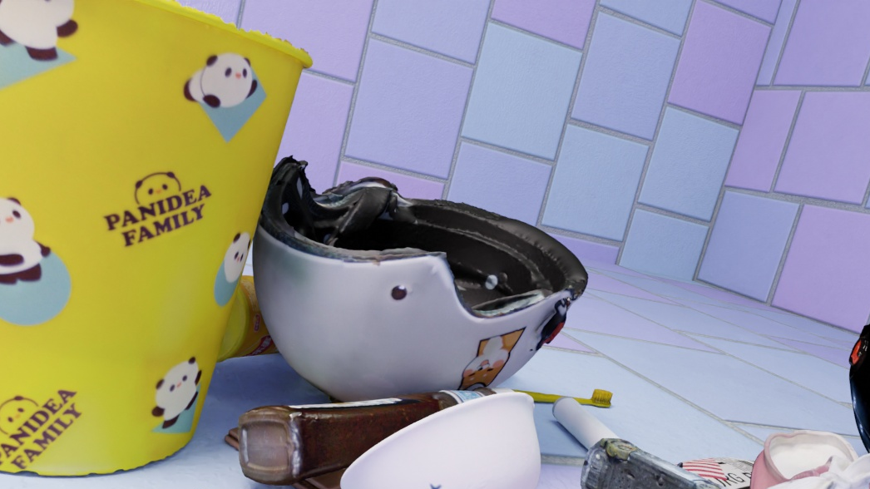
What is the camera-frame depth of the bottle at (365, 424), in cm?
47.8
